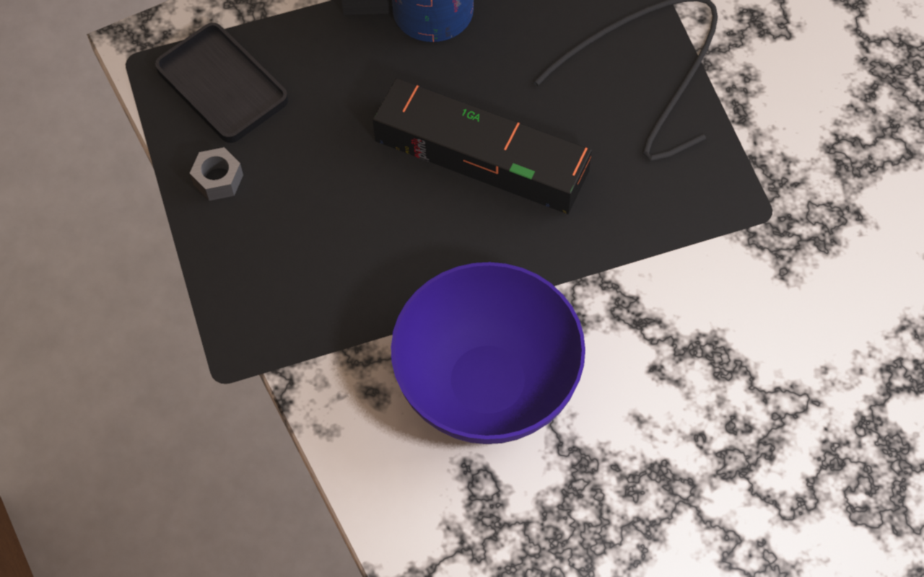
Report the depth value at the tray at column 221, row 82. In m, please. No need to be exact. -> 1.4 metres
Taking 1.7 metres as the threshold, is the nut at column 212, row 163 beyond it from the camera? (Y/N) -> N
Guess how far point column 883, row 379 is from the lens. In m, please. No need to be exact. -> 1.3 metres
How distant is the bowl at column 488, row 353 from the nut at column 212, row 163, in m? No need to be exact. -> 0.3 metres
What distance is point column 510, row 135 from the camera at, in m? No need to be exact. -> 1.3 metres
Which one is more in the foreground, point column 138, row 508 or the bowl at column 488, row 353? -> The bowl at column 488, row 353
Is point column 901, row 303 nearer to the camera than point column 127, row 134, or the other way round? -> Point column 901, row 303
